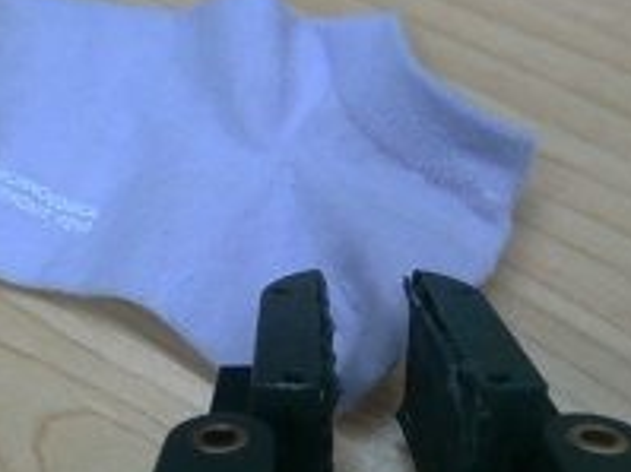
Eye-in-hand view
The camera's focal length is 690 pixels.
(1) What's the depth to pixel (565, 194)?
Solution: about 0.136 m
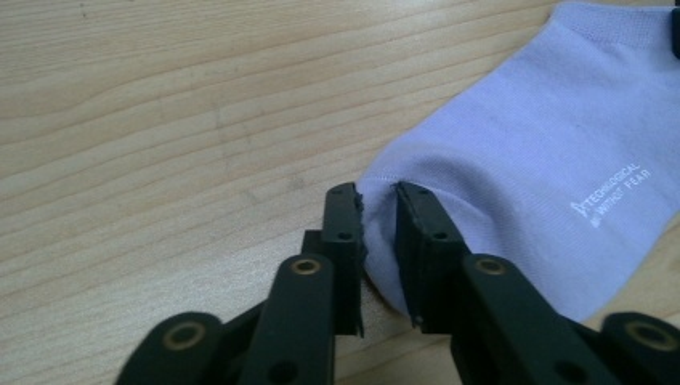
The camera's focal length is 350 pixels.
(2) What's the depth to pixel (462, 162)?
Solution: about 0.100 m
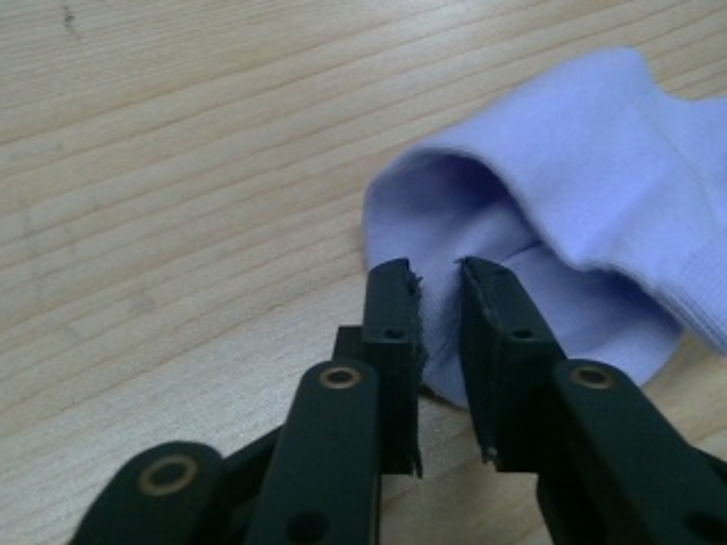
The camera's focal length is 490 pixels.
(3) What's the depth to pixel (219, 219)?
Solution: about 0.126 m
